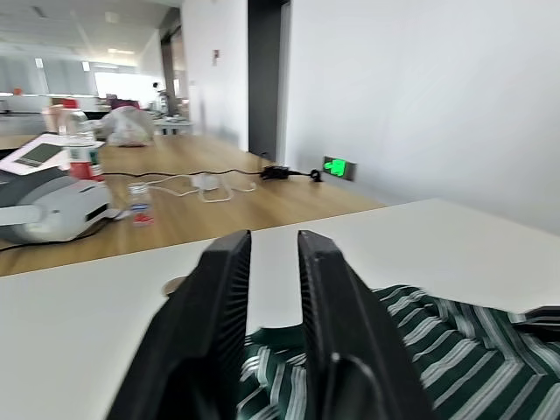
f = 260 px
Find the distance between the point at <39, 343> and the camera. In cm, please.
25.5

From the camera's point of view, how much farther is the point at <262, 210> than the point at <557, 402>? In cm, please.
40.7

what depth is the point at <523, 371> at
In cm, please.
25.0

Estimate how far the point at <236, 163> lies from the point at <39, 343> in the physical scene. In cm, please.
89.2

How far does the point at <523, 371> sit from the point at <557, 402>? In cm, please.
3.4

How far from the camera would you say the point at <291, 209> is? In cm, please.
64.6

